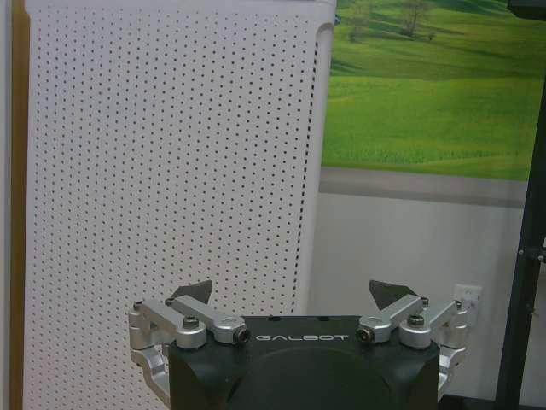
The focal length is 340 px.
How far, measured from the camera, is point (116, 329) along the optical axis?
636 mm

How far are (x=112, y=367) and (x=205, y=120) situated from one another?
1.637 feet

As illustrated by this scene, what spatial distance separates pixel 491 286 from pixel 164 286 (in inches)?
39.55

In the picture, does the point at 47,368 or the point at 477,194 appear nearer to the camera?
the point at 47,368

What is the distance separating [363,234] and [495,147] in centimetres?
48.1

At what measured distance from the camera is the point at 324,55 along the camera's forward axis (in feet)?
1.866

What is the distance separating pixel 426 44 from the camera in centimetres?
102.2

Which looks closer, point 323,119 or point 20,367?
point 323,119

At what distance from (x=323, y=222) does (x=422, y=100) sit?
19.21 inches

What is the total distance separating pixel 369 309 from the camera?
1.115 m

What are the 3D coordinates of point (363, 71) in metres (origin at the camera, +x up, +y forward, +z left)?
(0.435, 1.050, -0.281)

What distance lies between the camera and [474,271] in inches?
41.91

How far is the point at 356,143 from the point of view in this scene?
107.2 cm

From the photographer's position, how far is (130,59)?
0.588 metres

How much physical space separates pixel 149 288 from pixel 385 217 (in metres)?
0.756

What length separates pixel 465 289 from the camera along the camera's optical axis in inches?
41.96

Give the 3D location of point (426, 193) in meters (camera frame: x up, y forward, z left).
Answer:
(0.053, 1.061, -0.483)

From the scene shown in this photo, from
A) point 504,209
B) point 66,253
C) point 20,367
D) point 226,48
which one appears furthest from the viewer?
point 504,209

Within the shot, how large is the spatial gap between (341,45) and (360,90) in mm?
153

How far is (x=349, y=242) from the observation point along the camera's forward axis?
1.103 meters

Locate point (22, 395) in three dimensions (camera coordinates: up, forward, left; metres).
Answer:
(-0.370, 0.674, 0.502)

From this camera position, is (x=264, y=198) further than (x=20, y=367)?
No

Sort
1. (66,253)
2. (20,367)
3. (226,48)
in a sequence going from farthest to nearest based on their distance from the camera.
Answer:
(20,367), (66,253), (226,48)
